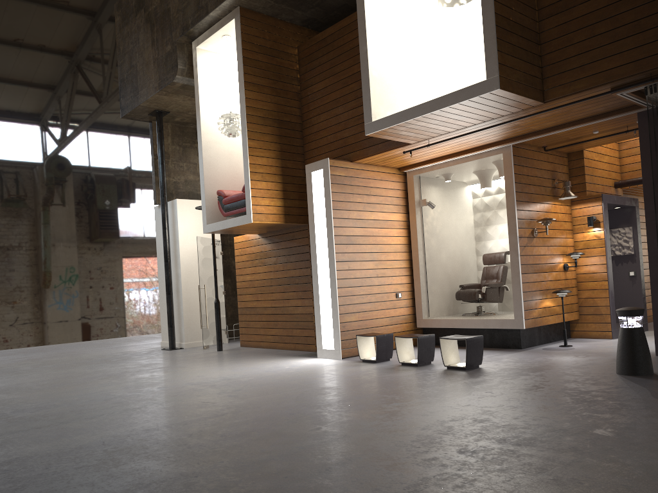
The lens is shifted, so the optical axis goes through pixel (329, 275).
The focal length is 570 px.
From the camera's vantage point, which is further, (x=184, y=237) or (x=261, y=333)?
(x=184, y=237)

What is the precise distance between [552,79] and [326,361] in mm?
4850

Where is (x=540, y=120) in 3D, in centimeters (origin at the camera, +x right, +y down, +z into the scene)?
(269, -197, 726)

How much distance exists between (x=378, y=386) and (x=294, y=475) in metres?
2.90

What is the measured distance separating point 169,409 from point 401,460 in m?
2.92

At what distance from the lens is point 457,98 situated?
634 cm

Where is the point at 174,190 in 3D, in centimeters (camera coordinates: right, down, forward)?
(-352, -192, 1298)

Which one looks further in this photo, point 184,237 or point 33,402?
point 184,237

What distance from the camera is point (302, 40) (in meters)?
10.0

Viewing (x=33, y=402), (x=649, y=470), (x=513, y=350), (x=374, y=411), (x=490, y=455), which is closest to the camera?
(x=649, y=470)

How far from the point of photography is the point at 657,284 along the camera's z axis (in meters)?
7.01

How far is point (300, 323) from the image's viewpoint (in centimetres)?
1015

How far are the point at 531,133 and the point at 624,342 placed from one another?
10.9 feet

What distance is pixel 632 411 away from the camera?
14.4 feet

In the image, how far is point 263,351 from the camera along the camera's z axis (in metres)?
10.5

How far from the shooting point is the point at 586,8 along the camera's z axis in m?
6.16

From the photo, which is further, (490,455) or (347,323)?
(347,323)

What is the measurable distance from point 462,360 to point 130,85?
8.94m

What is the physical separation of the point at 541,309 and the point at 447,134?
304 cm

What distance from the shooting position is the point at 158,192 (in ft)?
41.7

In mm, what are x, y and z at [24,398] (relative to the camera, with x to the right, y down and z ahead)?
(-3659, 1490, 6831)

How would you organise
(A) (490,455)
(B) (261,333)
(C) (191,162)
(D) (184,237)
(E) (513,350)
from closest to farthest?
(A) (490,455)
(E) (513,350)
(B) (261,333)
(D) (184,237)
(C) (191,162)

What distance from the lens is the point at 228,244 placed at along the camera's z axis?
1382cm
